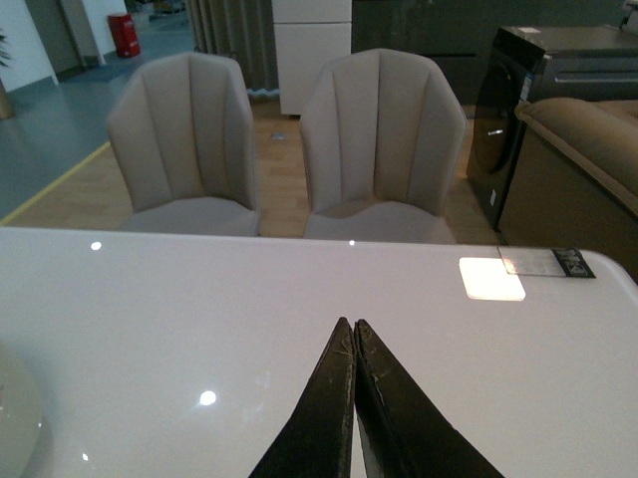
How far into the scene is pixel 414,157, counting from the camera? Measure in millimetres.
1127 mm

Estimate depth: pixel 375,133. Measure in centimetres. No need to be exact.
111 cm

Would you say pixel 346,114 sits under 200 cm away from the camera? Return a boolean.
true

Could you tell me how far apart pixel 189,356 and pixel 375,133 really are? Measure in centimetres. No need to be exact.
82 cm

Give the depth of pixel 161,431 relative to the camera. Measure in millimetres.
433 mm

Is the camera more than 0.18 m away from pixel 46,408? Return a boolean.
true

